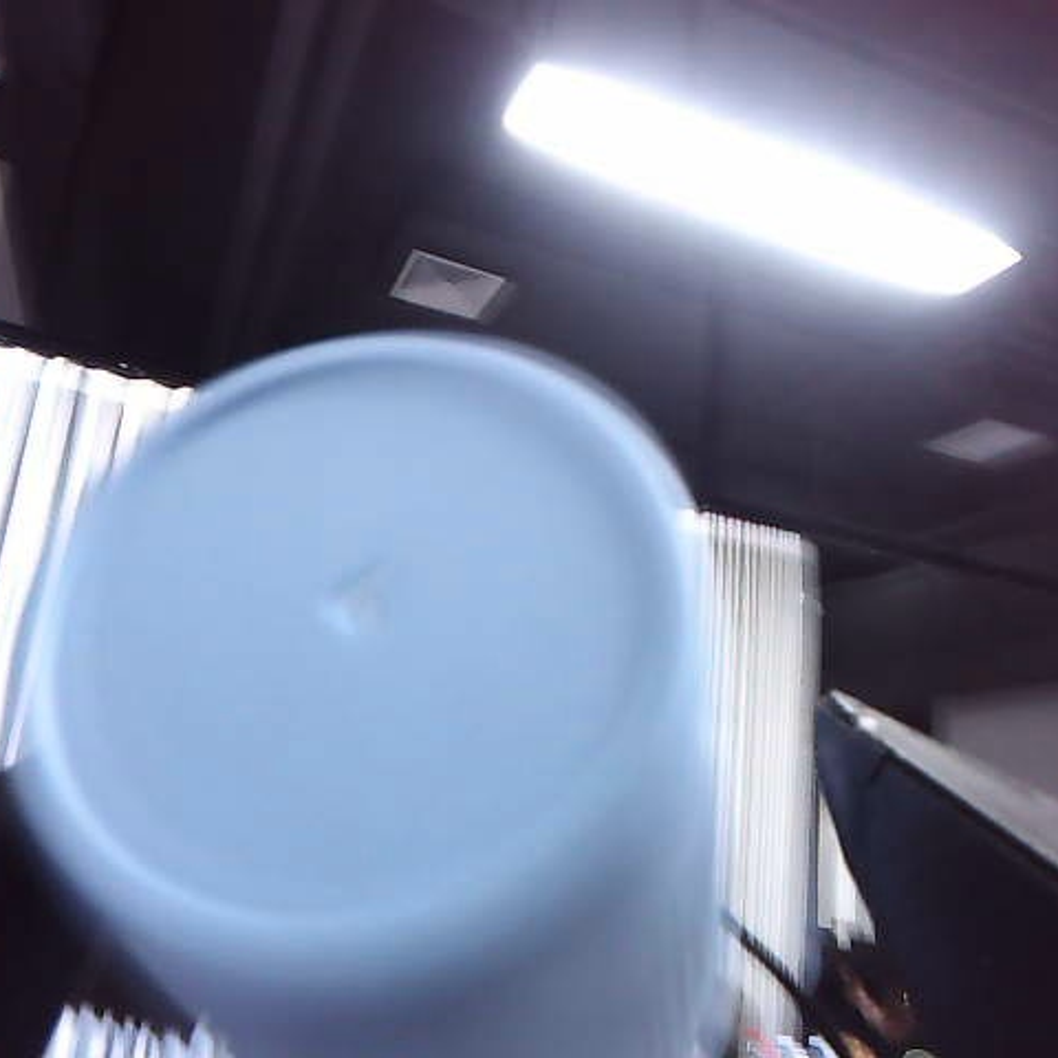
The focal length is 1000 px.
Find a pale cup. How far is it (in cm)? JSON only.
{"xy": [358, 662], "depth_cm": 8.6}
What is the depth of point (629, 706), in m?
0.082
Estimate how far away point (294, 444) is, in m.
0.097
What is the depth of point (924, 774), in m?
0.104
